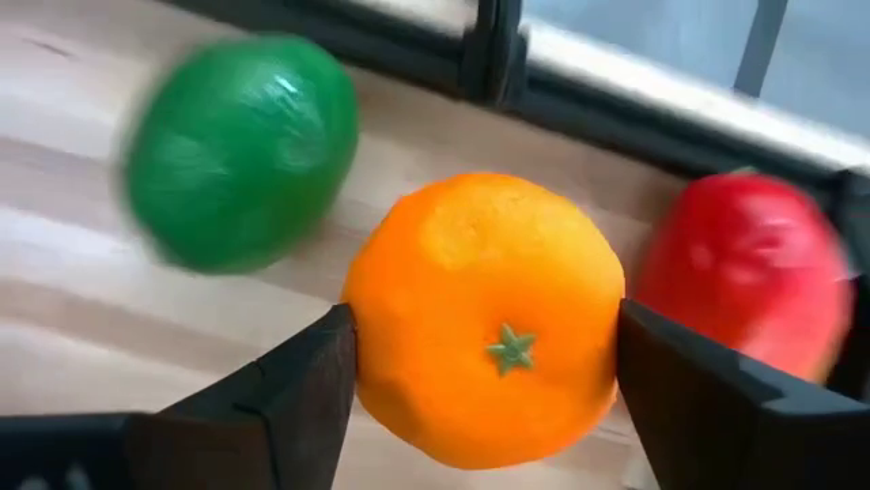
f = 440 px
Q1. To separate the orange located at 484,320 from the green pepper located at 239,150 by inserting the gripper between them, on which side of the green pepper located at 239,150 does it enter in the image, left or right?
A1. right

Q2. If the image were flipped left-to-right, on which side of the orange located at 484,320 would the green pepper located at 239,150 be, right or left?
A2. right

